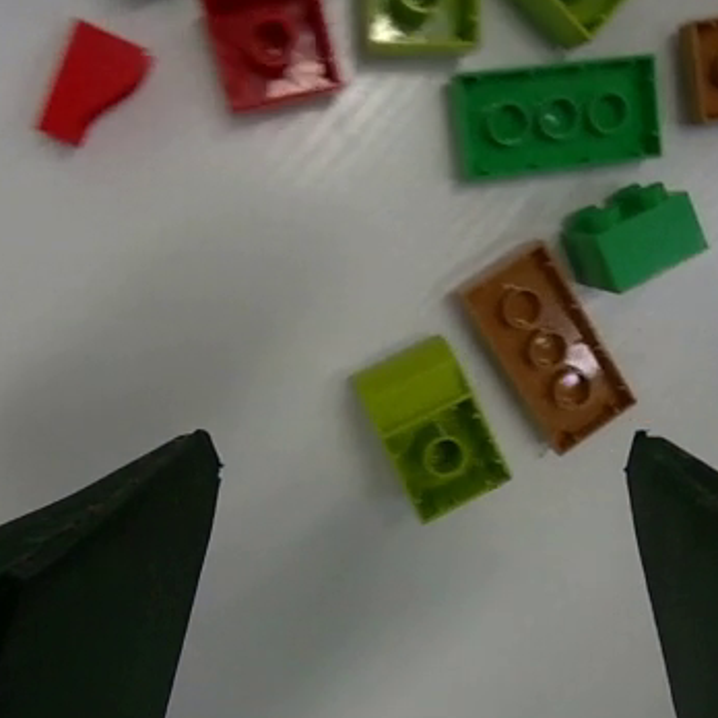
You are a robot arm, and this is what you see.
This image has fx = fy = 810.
Q1. In this photo, is the gripper on the left or the right side of the red lego at (267, 23)?
A1. right

Q2. After a forward step of 3 inches, would the gripper's fingertips sit short of the red lego at (267, 23)?
A2. Yep.

